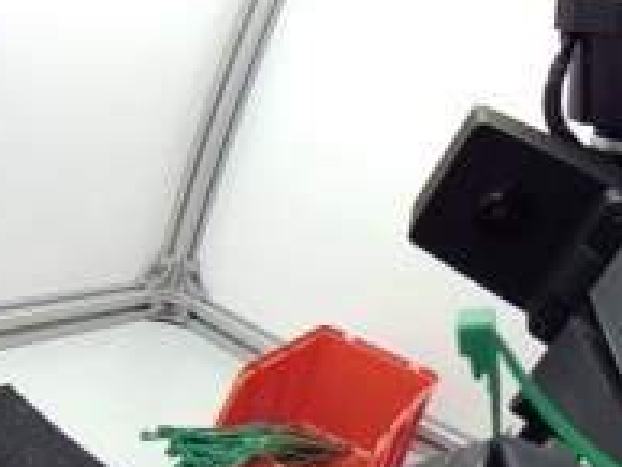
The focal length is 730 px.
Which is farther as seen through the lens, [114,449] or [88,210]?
[88,210]

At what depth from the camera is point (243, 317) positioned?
1000mm

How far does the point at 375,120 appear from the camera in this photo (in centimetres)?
89.3

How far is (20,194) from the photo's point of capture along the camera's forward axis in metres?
0.773

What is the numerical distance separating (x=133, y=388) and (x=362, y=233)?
336 mm

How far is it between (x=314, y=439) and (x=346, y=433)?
7.2cm

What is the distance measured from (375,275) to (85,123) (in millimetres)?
396

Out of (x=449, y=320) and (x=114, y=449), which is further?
(x=449, y=320)

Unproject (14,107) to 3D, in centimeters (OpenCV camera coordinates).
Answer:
(-31.7, -12.9, 72.0)

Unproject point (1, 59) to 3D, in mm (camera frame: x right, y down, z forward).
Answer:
(-319, -171, 679)

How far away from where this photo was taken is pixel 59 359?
78.8 cm

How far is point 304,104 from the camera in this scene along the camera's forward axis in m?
0.940

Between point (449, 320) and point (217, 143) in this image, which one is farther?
point (217, 143)

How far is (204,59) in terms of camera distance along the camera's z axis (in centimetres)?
93.9

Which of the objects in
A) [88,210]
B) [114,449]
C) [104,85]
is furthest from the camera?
[88,210]

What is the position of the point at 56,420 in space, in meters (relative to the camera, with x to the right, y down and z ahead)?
(-0.255, 0.175, 0.670)

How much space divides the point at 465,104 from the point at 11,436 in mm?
606

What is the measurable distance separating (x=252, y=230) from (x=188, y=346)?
17.6 cm

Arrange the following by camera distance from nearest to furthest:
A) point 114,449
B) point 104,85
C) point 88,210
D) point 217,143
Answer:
point 114,449 < point 104,85 < point 88,210 < point 217,143

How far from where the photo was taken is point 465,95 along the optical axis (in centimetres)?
83.6

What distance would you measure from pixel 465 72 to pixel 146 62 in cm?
38.3

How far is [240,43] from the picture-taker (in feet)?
3.113

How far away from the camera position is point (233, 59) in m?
0.954
